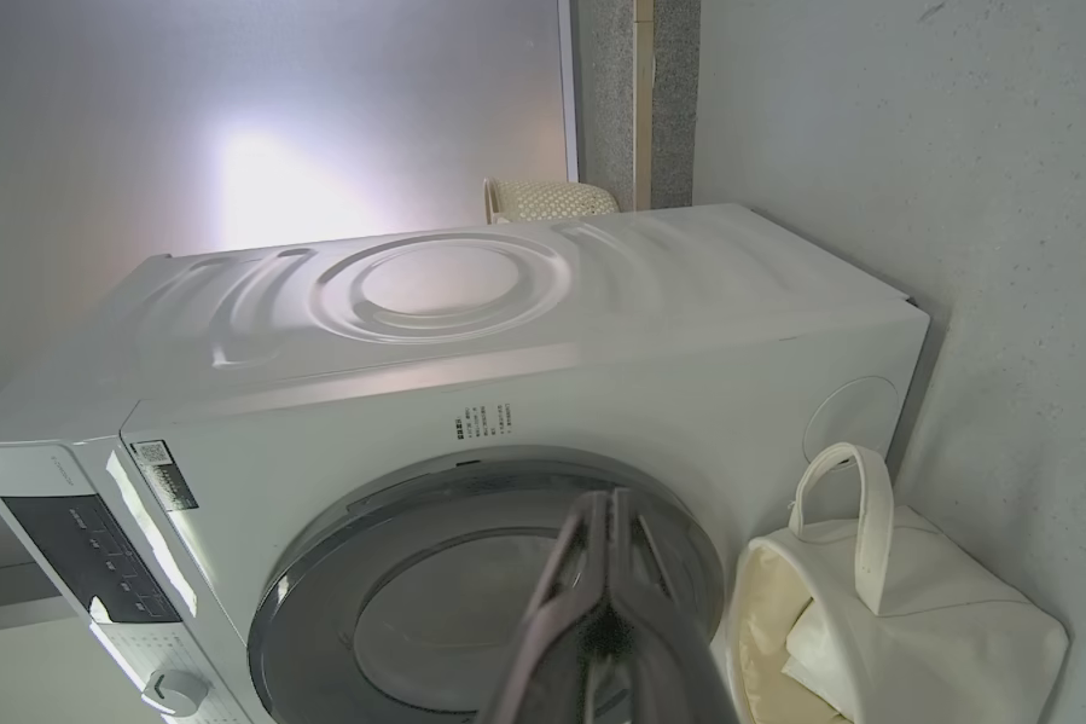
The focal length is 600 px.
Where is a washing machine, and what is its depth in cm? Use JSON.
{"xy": [284, 459], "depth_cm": 46.6}
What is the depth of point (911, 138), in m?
0.597
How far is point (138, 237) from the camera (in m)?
1.145
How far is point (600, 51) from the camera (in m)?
1.136
